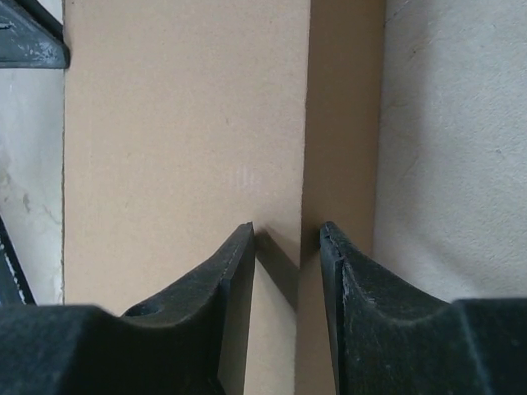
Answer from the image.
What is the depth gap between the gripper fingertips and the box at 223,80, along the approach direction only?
2.0 inches

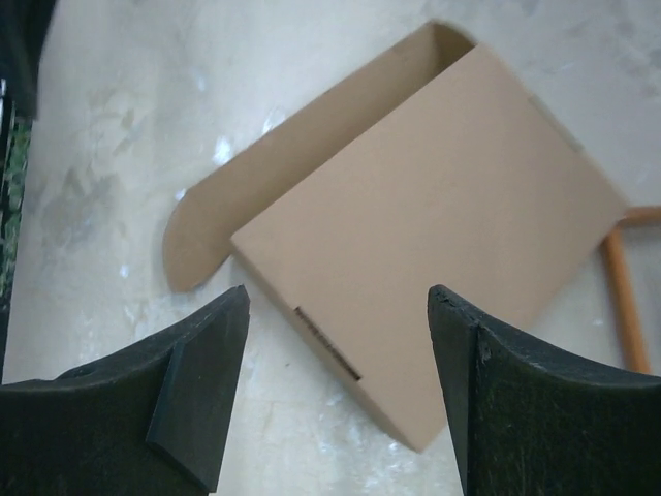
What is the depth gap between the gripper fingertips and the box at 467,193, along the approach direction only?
5.4 inches

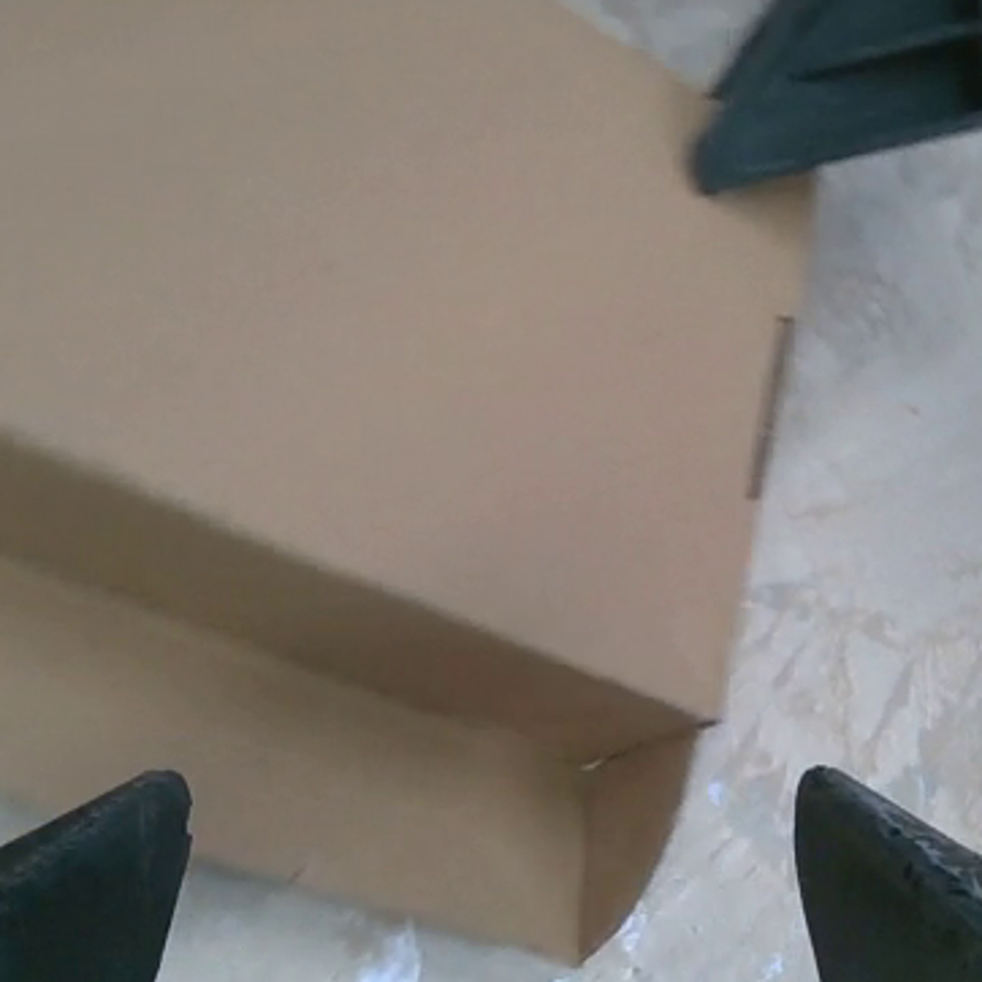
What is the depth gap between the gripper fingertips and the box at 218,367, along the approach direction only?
4.1 inches

